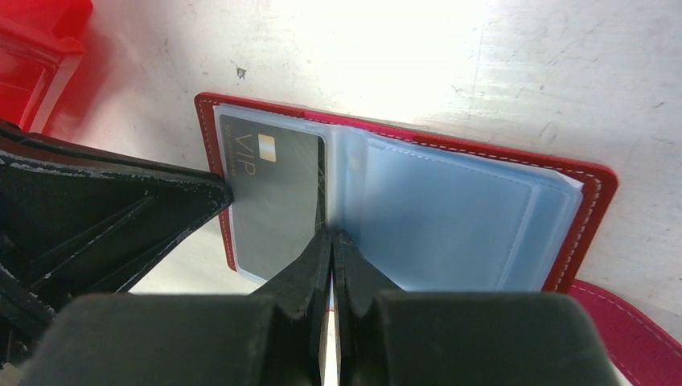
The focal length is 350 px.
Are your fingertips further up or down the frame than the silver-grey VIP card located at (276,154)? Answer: The fingertips are further down in the frame.
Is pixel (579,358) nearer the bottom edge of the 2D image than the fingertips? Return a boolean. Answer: True.
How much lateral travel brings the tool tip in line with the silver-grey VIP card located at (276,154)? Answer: Estimate: 2.3 centimetres left.
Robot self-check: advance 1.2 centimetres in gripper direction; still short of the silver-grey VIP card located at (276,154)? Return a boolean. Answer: true
